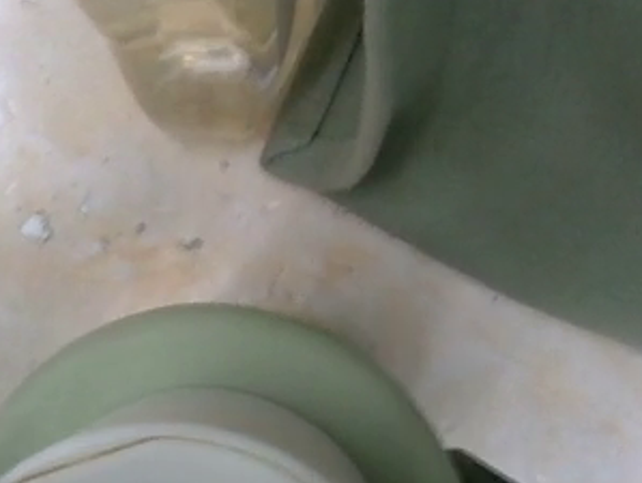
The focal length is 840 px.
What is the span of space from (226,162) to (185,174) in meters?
0.01

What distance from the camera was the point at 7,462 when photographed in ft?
0.31

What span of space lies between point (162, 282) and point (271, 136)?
4.8 centimetres

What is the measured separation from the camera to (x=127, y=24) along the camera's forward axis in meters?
0.16

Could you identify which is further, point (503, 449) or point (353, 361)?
point (503, 449)

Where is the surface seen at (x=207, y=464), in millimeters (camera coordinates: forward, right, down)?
(71, -10, 19)

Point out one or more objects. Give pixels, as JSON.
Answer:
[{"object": "bag", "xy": [632, 89]}]

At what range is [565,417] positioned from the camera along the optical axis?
0.22 metres

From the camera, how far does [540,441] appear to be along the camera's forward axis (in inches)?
8.79

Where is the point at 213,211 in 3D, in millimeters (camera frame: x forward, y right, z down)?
(228, -29, -8)

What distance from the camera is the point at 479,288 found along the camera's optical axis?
0.746ft

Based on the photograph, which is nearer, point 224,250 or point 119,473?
point 119,473

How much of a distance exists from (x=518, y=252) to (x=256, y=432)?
14.7cm

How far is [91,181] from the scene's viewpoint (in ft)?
0.75

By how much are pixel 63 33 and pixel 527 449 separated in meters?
0.17

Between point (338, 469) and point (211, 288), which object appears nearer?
point (338, 469)

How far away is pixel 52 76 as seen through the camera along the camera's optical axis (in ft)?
0.76

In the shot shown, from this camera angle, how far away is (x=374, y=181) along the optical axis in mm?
212
